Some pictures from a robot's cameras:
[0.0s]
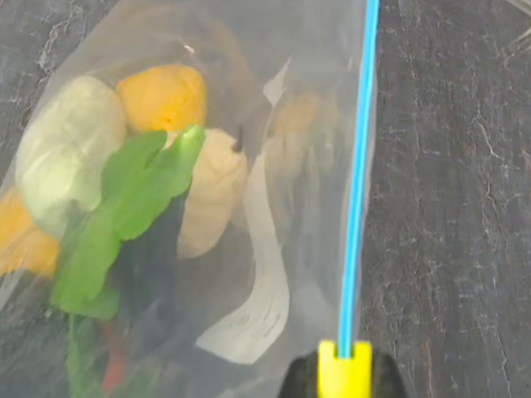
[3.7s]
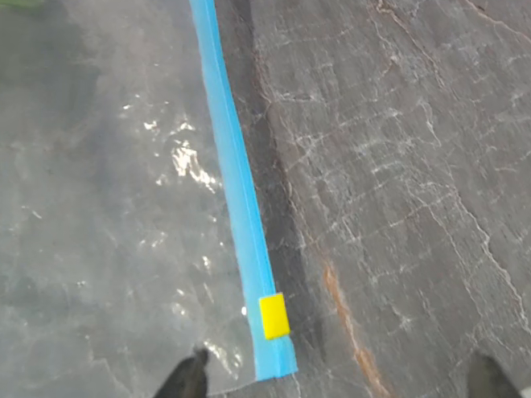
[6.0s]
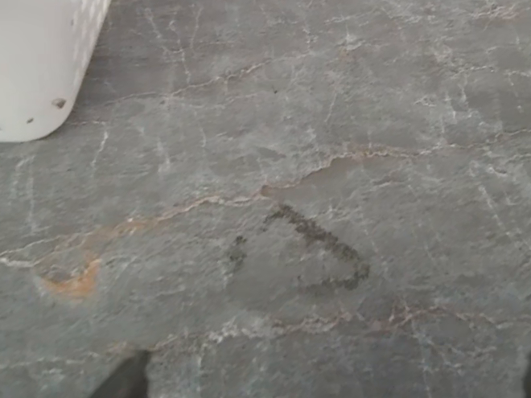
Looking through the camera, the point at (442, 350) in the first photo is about 47.5 cm away.
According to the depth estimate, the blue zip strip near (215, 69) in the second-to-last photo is 27.0 cm from the camera.
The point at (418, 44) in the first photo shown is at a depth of 54.6 cm.
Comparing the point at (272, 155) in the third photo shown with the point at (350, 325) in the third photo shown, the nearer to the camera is the point at (350, 325) in the third photo shown.
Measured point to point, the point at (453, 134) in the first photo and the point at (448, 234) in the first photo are 10.0 cm apart.
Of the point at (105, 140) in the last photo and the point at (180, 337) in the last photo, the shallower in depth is the point at (180, 337) in the last photo.
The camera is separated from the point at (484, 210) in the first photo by 52.8 cm.
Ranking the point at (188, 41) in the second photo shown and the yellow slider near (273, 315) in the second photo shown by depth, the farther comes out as the point at (188, 41) in the second photo shown.
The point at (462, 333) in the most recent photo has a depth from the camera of 18.1 cm.
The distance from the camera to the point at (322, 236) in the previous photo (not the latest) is 25.6 cm.
